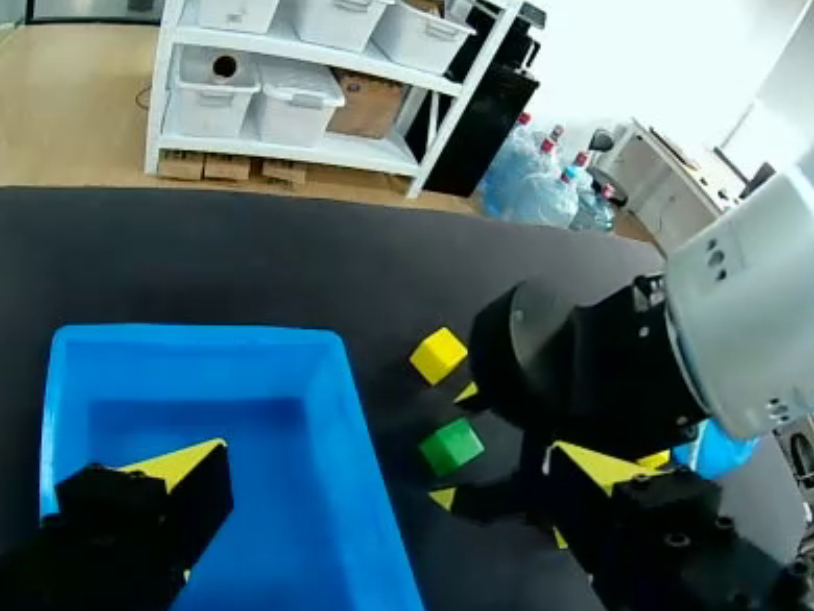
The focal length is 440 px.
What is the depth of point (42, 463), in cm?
14.2
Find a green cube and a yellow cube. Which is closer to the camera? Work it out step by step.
Green cube: pixel (453, 445), depth ≈ 29.4 cm
Yellow cube: pixel (439, 353), depth ≈ 34.8 cm
Compare the depths: 29.4 < 34.8
Closer to the camera: green cube
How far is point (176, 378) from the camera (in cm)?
24.0
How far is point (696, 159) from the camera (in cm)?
256.9
